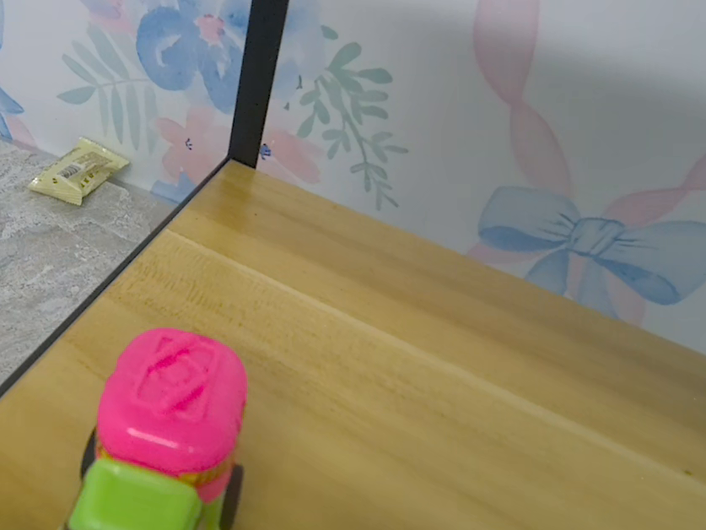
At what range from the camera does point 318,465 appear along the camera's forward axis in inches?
5.33

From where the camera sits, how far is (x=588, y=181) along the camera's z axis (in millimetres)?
446

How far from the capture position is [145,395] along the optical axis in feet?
0.306

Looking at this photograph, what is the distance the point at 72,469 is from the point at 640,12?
15.49 inches

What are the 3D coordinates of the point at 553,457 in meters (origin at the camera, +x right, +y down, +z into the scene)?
(0.046, 0.044, 0.162)

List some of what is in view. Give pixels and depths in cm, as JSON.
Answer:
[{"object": "pink-green car", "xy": [144, 513], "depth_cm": 8.3}]

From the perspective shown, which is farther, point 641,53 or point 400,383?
point 641,53

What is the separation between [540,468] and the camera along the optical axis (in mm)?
158

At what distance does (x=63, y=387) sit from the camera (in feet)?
0.405

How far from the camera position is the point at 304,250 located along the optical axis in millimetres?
192

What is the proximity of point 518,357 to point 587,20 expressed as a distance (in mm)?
277

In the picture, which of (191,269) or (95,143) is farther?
(95,143)

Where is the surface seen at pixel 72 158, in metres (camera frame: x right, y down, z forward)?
(-0.243, -0.088, 0.452)

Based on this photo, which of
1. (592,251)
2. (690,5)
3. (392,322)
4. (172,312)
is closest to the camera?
(172,312)

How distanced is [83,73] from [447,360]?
41.9cm

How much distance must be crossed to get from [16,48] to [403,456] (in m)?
0.489

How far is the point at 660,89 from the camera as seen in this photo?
0.411m

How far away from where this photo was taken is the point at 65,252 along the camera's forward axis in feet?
1.285
